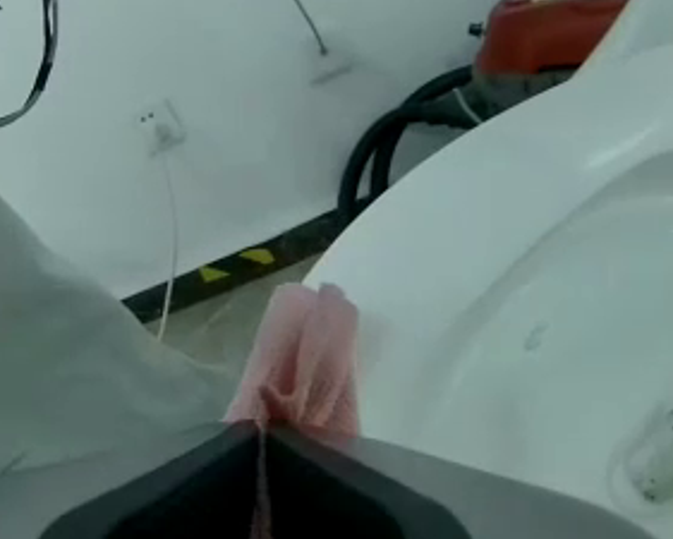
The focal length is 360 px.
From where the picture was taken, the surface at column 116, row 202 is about 640mm away.
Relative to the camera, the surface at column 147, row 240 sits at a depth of 706mm.
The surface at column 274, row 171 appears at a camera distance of 700mm.
